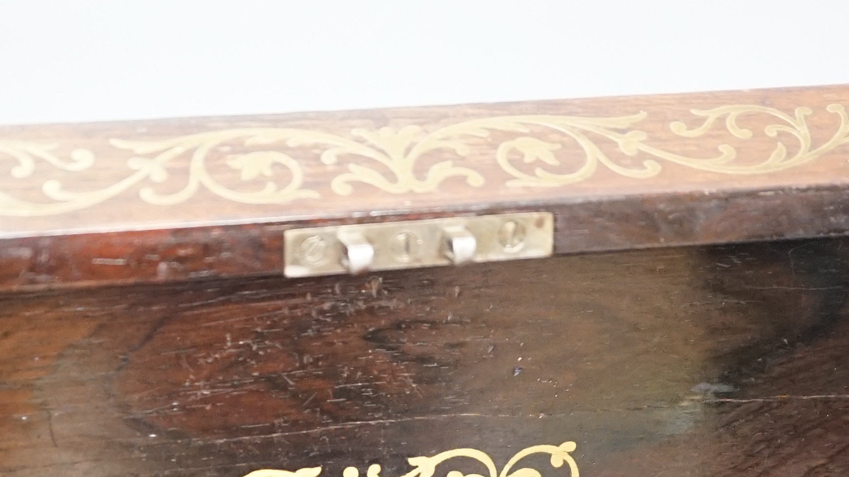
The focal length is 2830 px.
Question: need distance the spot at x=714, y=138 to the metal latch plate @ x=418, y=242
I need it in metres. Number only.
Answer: 0.060

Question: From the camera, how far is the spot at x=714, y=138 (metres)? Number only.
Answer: 0.504

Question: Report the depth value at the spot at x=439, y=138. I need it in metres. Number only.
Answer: 0.498

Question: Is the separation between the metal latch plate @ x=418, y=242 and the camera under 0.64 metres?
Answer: yes

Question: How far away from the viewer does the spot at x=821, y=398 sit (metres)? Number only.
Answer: 0.554

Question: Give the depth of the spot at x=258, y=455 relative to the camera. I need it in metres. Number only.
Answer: 0.530

